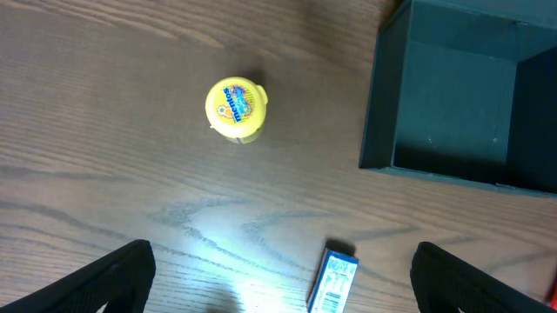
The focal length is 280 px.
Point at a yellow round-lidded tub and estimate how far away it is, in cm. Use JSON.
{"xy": [237, 96], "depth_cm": 25.7}
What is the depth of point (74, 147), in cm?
33.4
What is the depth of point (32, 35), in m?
0.337
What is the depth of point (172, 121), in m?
0.344
